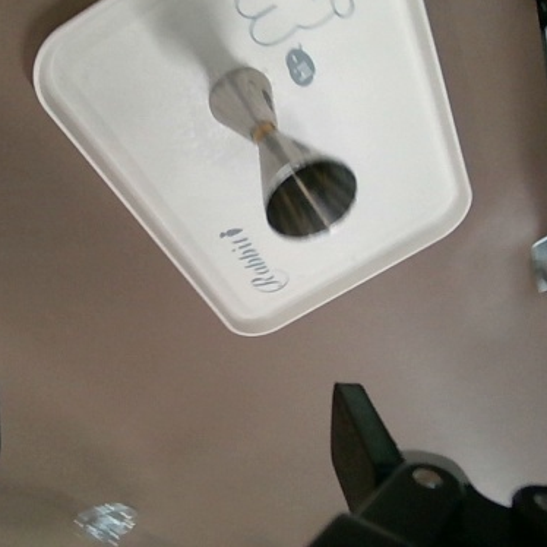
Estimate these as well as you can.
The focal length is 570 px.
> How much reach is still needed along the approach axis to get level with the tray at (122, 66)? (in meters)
approx. 0.170 meters
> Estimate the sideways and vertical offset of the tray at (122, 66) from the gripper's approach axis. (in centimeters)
left 3.5 centimeters and up 12.5 centimeters
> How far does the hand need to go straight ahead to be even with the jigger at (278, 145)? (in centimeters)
approx. 12.9 centimeters
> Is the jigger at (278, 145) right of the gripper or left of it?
right
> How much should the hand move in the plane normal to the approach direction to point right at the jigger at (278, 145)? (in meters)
right 0.049 meters and up 0.080 meters
